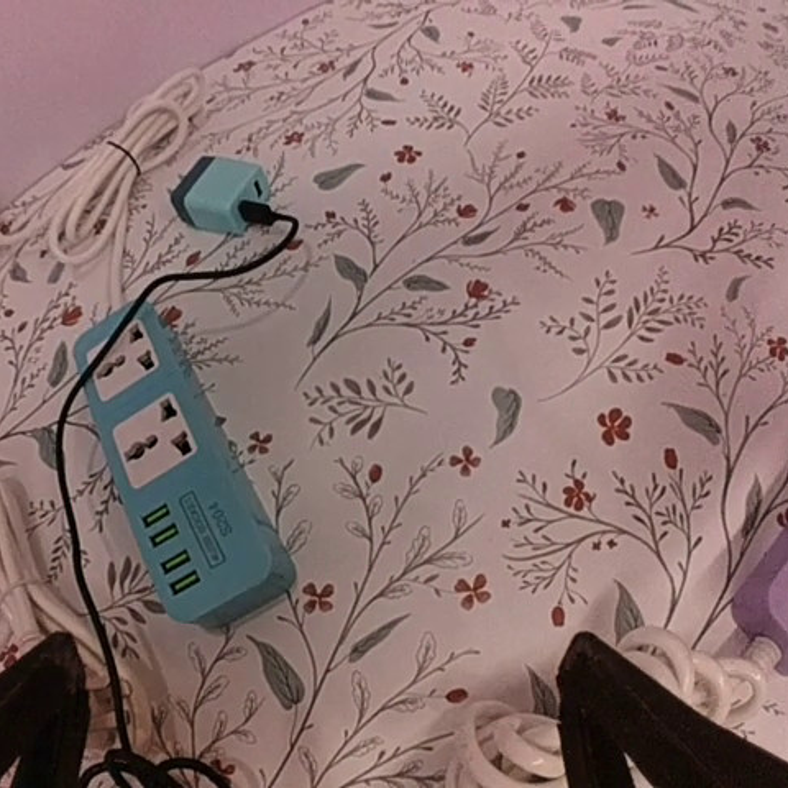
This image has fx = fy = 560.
In standard image coordinates, is the x value of the teal power strip at (178, 476) greater than half the image width?
no

Which of the teal charger at (220, 194) or the teal power strip at (178, 476) sits with a smaller gap to the image's lower border?
the teal power strip

Counting everything to the gripper's right as seen by the camera, is the teal charger at (220, 194) one of the things counted?
no

If you guide a person sharing the camera's view toward the teal charger at (220, 194) by clock directions, with 12 straight ahead, is it closer to 9 o'clock or 3 o'clock?
9 o'clock

